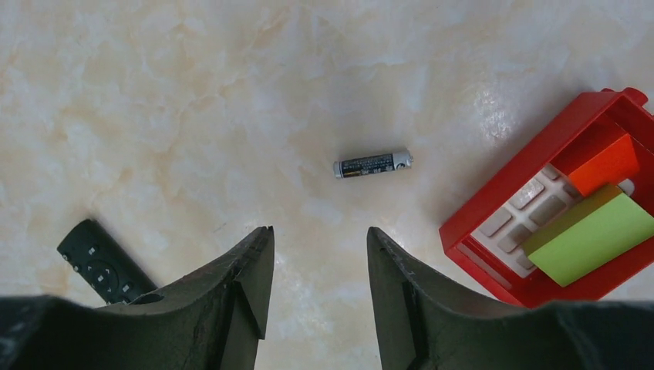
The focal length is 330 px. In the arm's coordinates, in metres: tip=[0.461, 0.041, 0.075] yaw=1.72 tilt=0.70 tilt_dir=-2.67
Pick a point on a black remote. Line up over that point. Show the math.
Black remote: pixel (89, 248)
Going straight down, the gripper lands at: (342, 202)
Offset right in the picture ≈ -0.183 m
Offset up in the picture ≈ -0.043 m
Picture right, in the arm's axes = (cos(yaw), sin(yaw)) = (cos(1.72), sin(1.72)) = (-0.149, 0.989)
Picture up, in the arm's axes = (-sin(yaw), cos(yaw)) = (-0.989, -0.149)
Move = offset right · picture right + offset up · picture up = -0.183 · (-0.149, 0.989) + (-0.043) · (-0.989, -0.149) = (0.070, -0.175) m
Goal = tip + move = (0.461, 0.041) + (0.070, -0.175) = (0.531, -0.134) m
Length of the move = √(0.070² + (-0.175)²) = 0.188 m
Lined up before the move (within 0.02 m)? 0.188 ≥ 0.02, so no
